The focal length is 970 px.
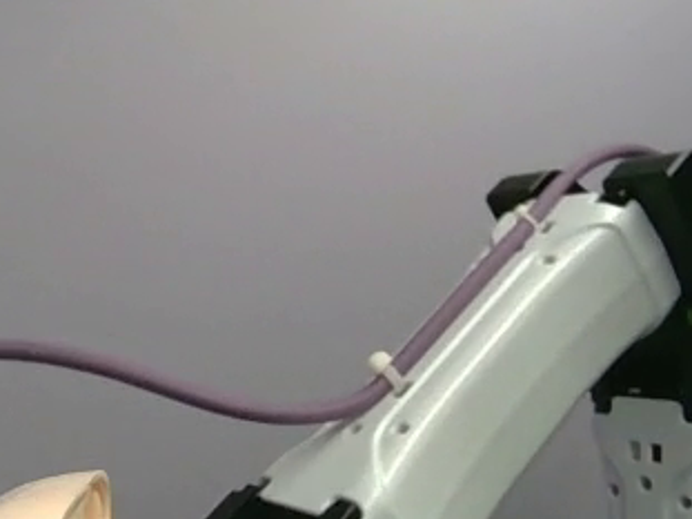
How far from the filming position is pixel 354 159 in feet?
2.533

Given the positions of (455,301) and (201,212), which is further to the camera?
(201,212)

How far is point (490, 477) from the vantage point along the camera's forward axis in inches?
13.22

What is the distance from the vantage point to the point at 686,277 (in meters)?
0.393

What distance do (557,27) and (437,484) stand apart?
51.2 cm

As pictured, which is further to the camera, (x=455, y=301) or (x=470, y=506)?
(x=455, y=301)

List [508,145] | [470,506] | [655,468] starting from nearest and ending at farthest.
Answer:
[470,506] → [655,468] → [508,145]

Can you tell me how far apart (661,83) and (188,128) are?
1.179 feet

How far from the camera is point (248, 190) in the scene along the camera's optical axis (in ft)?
2.570

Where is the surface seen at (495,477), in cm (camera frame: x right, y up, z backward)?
(4.9, -7.4, -33.8)

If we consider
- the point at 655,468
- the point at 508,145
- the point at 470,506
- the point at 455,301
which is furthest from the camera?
the point at 508,145

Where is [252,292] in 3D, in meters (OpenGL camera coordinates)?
(-0.078, -0.027, -0.785)

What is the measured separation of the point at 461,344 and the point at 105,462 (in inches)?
21.00

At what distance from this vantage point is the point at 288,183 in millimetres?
779

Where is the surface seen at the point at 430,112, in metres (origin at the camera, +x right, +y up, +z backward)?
(0.062, 0.113, -0.764)

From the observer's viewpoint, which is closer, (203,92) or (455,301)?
(455,301)

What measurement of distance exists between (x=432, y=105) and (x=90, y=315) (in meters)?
0.329

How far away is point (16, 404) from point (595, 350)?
0.587 meters

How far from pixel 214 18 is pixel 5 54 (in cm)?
18.8

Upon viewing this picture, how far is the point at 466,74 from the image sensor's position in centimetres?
76.0

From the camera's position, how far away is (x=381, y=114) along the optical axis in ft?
2.523

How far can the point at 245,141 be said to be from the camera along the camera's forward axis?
78.2cm

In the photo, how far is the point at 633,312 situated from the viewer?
383 millimetres
